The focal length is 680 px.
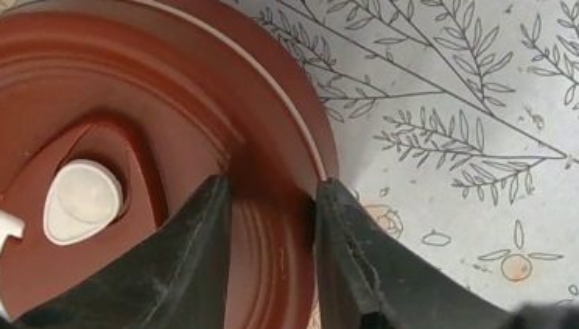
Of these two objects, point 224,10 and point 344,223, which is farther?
point 224,10

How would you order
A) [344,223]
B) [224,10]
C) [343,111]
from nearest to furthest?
1. [344,223]
2. [224,10]
3. [343,111]

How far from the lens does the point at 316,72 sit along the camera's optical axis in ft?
0.650

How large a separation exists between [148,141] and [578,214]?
0.129 metres

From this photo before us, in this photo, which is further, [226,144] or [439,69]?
[439,69]

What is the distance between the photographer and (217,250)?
114mm

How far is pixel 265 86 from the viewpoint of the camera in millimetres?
152

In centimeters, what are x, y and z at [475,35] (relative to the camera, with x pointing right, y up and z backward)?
(5.2, 3.6, -18.6)

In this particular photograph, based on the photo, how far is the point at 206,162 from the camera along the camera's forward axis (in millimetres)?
147

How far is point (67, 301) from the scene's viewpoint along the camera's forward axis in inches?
3.16

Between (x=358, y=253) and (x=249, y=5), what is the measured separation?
0.115m

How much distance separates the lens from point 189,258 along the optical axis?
0.095 metres

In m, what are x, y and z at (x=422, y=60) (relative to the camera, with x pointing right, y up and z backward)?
(0.038, 0.030, -0.192)

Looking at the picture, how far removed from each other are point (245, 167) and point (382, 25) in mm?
70

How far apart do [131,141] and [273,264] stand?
0.136 ft

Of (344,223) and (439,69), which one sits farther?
(439,69)

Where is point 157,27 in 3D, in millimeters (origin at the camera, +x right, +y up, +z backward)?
(-29, 30, -144)

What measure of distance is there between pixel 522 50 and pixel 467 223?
0.055 m

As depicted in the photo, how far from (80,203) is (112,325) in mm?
88

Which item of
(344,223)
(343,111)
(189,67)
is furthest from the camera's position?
(343,111)

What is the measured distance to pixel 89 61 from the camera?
0.142 metres

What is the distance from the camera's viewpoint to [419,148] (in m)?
0.202

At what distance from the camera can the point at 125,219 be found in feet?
0.508
